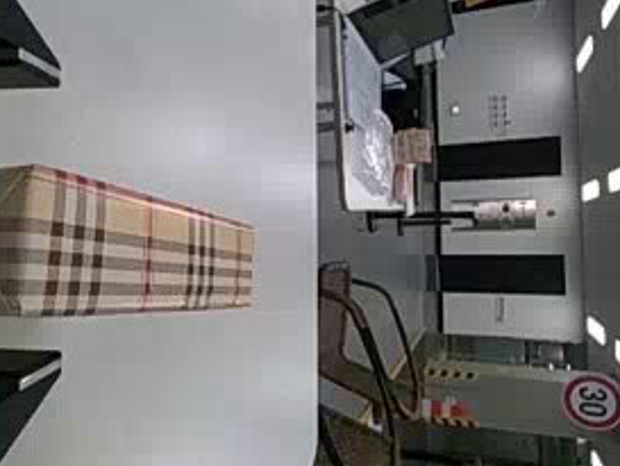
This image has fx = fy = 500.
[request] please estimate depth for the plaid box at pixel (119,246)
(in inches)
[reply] 5 in
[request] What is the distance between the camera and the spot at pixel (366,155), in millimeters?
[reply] 1263 mm
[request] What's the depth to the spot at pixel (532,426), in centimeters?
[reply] 731 cm
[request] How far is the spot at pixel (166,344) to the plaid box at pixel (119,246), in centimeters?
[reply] 22 cm
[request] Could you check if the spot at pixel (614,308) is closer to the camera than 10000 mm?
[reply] yes
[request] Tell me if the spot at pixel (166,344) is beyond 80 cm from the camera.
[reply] no
